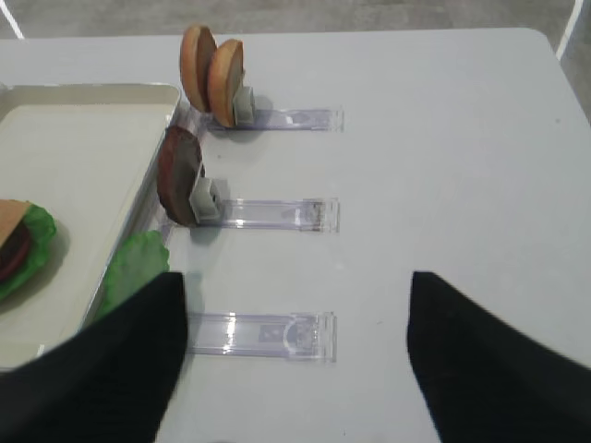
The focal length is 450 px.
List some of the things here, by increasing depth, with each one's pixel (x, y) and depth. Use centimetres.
- green toy lettuce: [143, 257], 32.8 cm
- clear plastic rail: [312, 336], 36.6 cm
- toy burger bun: [180, 156], 39.6 cm
- toy burger bun: [15, 236], 40.6 cm
- toy hamburger: [27, 230], 41.8 cm
- clear plastic rail: [320, 215], 44.6 cm
- toy burger bun: [225, 75], 47.1 cm
- toy burger bun: [198, 49], 47.3 cm
- white tray: [85, 155], 53.2 cm
- clear plastic rail: [327, 120], 54.0 cm

